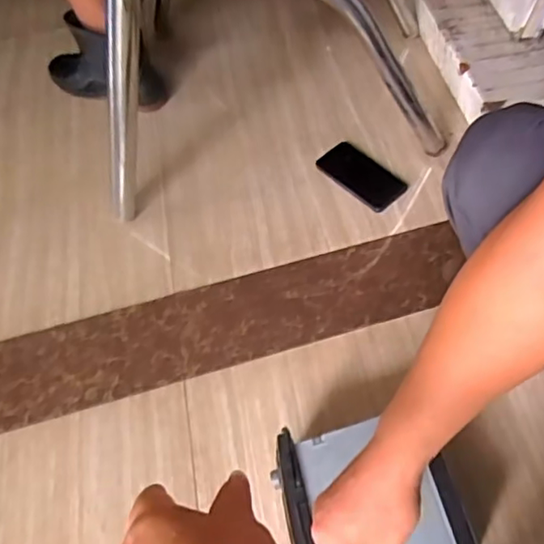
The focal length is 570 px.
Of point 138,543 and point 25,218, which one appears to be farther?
point 25,218

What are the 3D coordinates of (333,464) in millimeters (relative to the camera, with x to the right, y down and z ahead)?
(73, 215, 648)

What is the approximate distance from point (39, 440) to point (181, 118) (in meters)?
0.656

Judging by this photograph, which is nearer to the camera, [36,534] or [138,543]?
[138,543]

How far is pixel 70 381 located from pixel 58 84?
69.5 centimetres

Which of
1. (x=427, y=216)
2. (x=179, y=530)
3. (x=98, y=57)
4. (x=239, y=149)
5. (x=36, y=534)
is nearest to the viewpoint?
(x=179, y=530)

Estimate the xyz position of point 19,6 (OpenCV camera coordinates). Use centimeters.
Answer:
(-55.8, -61.3, 146.8)

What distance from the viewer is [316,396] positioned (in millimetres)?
820

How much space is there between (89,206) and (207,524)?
901 millimetres

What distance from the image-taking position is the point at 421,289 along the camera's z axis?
879mm

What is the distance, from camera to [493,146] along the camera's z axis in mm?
395

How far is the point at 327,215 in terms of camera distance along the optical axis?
39.26 inches

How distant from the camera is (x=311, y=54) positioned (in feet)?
4.234

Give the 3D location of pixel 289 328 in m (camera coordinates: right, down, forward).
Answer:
(0.034, 0.085, 0.889)

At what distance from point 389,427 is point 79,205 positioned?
32.86 inches

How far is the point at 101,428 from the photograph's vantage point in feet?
2.814

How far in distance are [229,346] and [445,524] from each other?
420 millimetres

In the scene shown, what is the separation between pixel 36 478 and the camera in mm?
837

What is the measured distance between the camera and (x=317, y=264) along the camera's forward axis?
37.12 inches

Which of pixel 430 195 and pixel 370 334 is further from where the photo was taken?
pixel 430 195

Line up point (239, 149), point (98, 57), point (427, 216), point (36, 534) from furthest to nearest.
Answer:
point (98, 57) → point (239, 149) → point (427, 216) → point (36, 534)

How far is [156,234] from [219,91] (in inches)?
13.96

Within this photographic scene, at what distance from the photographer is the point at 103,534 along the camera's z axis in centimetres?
78.1
